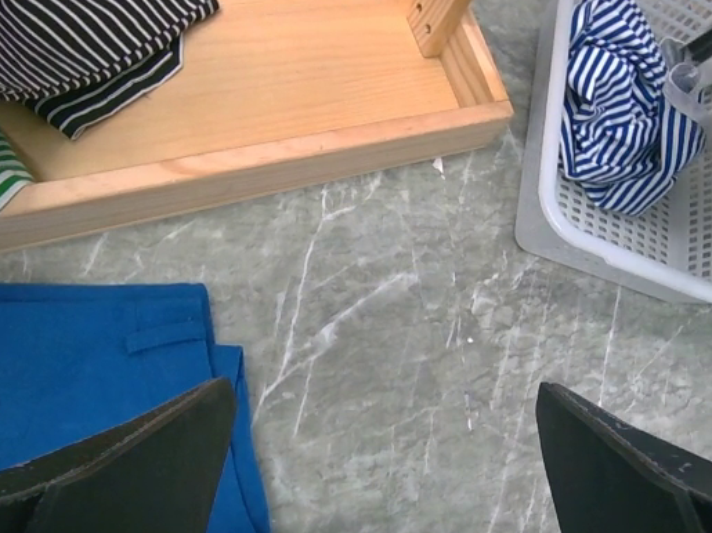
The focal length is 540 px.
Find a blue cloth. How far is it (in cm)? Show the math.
Pixel: (626, 141)
Opposite edges: (571, 29), (658, 199)
Span in the image = sqrt((658 - 571)^2 + (199 - 29)^2) = 191 px
True span ≈ 16.8 cm
Distance = focal length * true span / span in the image = 540 * 16.8 / 191 = 47.5 cm
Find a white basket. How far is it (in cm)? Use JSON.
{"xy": [709, 247], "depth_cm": 53.4}
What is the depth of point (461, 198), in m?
0.486
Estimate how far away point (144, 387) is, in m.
0.333
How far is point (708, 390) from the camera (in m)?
0.545
